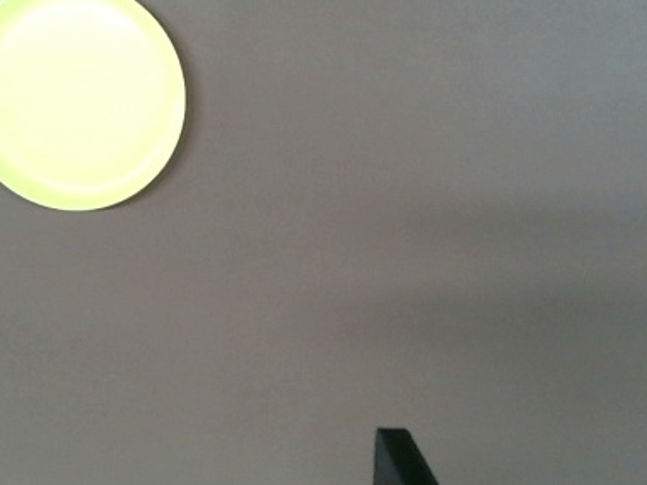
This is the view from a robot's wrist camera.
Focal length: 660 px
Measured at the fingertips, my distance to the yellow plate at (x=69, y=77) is 42 centimeters.
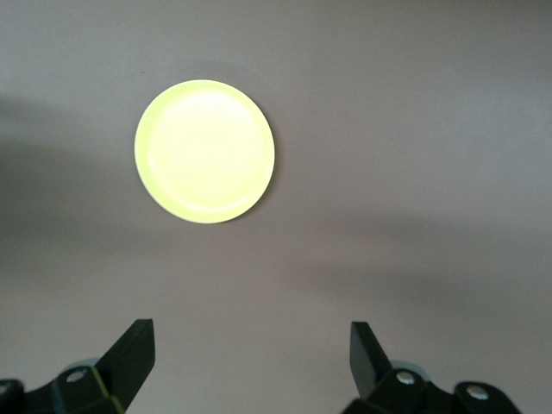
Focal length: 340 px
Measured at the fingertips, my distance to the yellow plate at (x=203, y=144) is 32 centimeters.
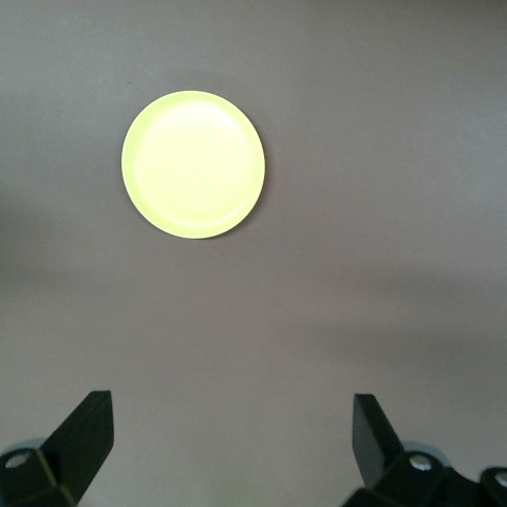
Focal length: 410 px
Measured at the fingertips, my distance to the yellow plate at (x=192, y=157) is 41 centimeters.
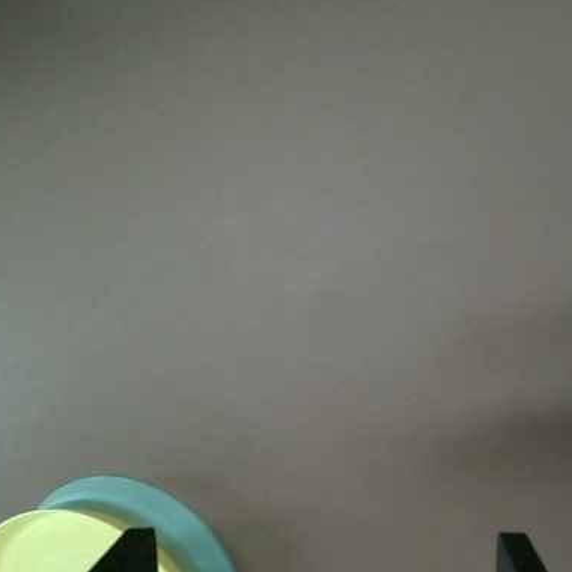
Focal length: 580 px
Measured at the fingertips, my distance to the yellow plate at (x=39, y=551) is 29 centimeters.
